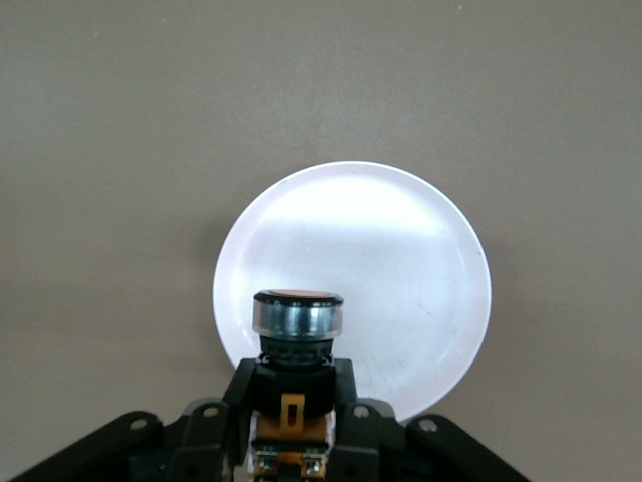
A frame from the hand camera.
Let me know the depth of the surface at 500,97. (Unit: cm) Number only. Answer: 25.2
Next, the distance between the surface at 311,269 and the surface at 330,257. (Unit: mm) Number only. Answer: 16
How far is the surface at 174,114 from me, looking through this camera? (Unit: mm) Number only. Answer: 264
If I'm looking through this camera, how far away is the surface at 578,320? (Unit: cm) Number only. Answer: 27.1
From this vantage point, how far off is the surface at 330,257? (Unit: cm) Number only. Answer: 26.6
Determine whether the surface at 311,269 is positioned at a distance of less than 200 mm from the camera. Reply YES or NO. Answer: NO
